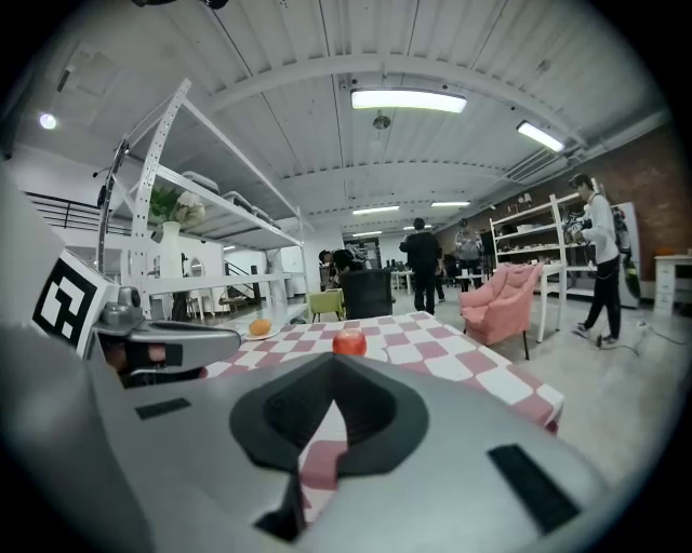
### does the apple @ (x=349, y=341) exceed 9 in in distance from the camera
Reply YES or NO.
YES

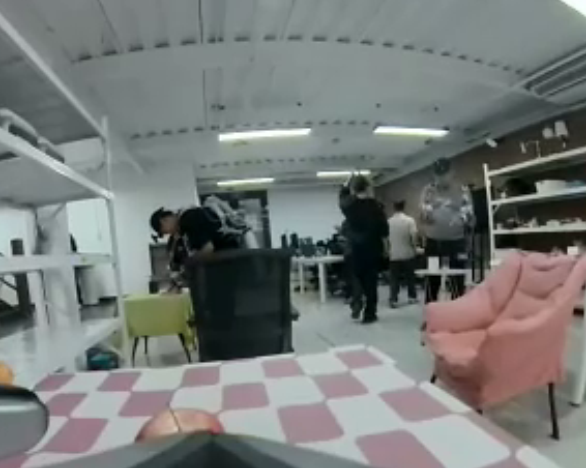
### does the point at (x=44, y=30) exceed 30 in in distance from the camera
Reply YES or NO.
YES

